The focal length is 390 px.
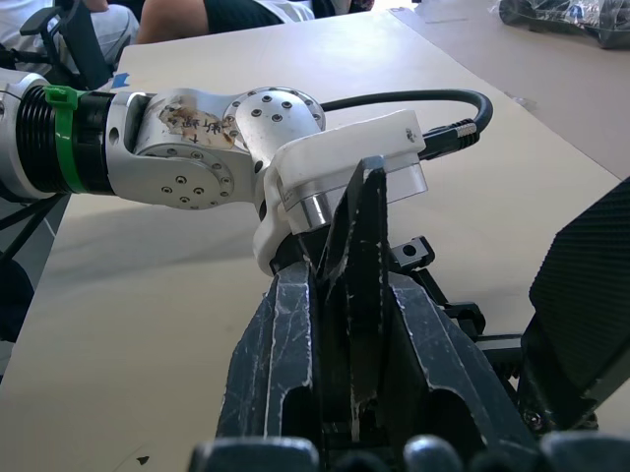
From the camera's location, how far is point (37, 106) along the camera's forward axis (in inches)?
7.40

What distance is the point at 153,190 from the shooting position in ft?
0.68

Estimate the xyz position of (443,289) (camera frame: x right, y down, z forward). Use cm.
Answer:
(6.8, 3.0, 21.2)

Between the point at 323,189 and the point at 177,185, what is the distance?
11.7cm

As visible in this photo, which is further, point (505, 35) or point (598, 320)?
point (505, 35)

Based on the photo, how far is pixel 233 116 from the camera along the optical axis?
0.20 meters

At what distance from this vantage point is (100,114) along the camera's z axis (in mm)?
192

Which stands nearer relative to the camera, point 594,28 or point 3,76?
point 3,76

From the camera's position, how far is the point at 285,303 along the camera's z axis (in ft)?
0.23

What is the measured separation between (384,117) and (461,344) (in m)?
0.07

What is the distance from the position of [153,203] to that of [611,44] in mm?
505

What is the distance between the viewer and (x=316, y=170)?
0.382 ft

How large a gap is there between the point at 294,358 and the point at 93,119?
188 millimetres

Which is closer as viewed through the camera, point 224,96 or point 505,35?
point 224,96

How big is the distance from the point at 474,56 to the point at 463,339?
470mm

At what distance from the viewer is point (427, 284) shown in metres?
0.17

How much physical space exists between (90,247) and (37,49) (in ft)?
4.54

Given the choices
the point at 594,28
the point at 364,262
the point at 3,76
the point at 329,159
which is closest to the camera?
the point at 364,262

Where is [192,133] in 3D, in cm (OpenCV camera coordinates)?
(-6.5, -5.2, 19.7)

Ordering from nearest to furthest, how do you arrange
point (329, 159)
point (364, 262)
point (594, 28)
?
1. point (364, 262)
2. point (329, 159)
3. point (594, 28)

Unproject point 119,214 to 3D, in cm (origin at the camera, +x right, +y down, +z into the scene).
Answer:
(-14.4, -1.5, 27.8)

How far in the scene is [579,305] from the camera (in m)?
0.08

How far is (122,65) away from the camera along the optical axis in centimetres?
50.8
